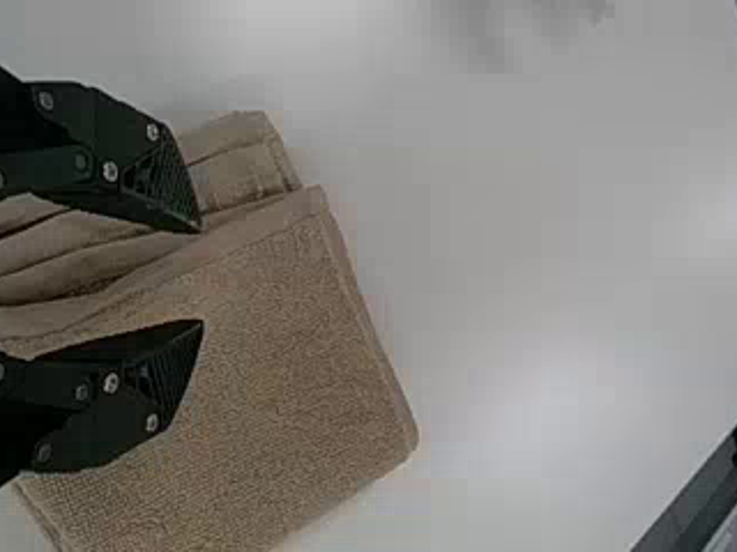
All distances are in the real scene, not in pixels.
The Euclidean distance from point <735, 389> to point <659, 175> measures 0.211 m.
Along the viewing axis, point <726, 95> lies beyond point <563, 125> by 0.086 m.
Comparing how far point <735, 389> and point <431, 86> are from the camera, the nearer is point <431, 86>.
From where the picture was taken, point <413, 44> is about 0.327 m away.
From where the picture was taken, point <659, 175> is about 0.422 m away.
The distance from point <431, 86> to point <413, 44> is 0.029 m.
